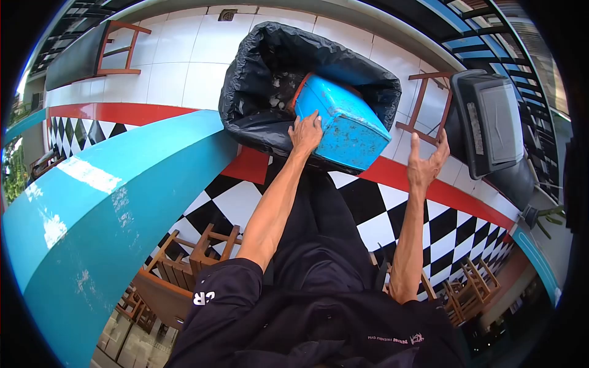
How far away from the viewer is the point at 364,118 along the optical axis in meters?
0.479

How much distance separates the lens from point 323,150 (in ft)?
1.786

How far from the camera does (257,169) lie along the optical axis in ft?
3.934

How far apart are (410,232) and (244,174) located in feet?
3.203

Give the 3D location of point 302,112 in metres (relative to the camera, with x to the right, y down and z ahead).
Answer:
(0.041, -0.264, 0.657)

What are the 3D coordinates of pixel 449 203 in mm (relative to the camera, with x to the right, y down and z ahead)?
(1465, 169, 1280)

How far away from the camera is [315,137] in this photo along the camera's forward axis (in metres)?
0.475

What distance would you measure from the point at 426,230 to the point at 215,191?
6.501ft

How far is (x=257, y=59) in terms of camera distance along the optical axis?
1.665ft

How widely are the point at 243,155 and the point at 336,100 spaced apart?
803 millimetres

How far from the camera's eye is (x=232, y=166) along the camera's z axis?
1.086 meters

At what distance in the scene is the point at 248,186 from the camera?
1.376 m

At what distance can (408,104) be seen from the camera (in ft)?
3.398

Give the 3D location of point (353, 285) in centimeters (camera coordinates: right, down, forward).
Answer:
(13.7, 22.1, 35.7)

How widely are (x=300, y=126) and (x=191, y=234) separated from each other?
1.666 m

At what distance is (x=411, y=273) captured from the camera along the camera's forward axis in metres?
0.319
